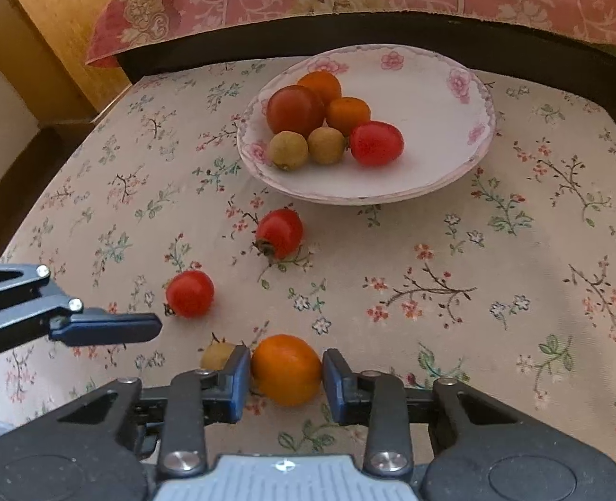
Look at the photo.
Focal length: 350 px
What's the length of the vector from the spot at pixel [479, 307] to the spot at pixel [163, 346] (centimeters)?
18.9

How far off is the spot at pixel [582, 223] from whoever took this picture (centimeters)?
17.4

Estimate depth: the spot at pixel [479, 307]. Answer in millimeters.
170

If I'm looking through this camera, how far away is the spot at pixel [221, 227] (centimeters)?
24.4

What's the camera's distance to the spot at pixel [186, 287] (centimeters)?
19.6

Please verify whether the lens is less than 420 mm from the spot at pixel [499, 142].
yes

